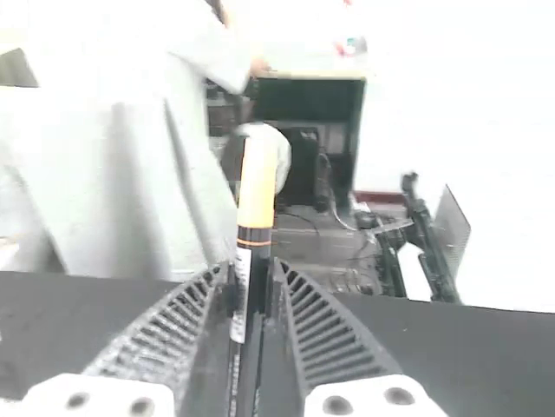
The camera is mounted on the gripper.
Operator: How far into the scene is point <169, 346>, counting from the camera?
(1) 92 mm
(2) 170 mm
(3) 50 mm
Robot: (1) 92 mm
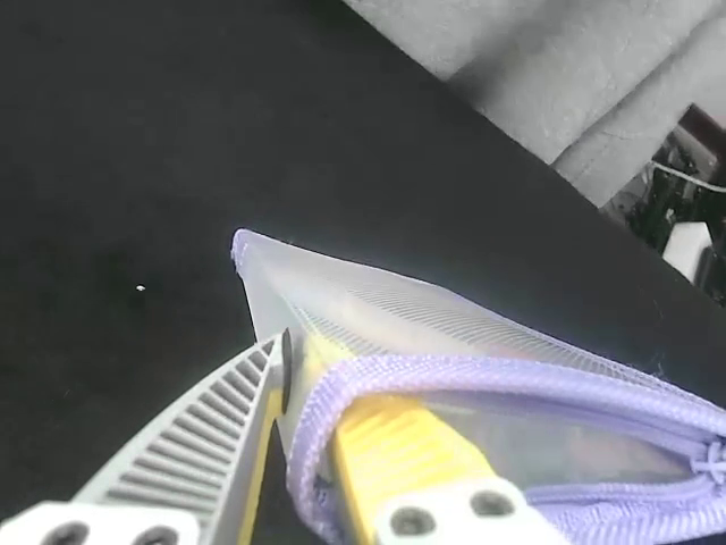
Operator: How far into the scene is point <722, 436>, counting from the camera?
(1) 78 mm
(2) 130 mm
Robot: (2) 130 mm
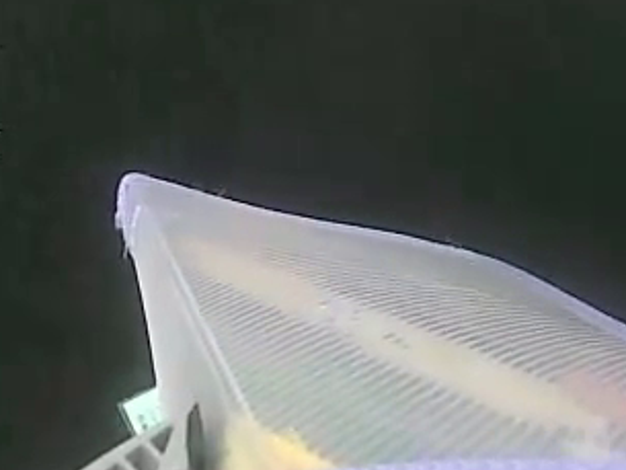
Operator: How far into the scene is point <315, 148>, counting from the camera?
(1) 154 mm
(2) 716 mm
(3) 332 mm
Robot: (3) 332 mm
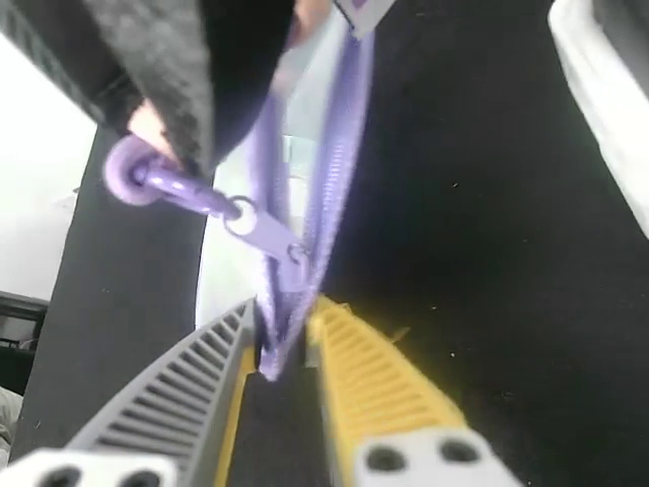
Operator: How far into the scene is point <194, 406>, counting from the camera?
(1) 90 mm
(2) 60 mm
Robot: (1) 90 mm
